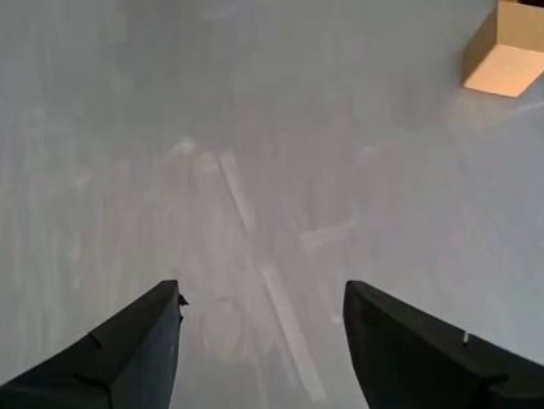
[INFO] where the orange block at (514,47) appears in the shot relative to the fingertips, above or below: above
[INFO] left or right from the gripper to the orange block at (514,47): right
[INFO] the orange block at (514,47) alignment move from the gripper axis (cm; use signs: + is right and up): (13.6, 6.9)
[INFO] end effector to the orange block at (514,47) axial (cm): 12.7
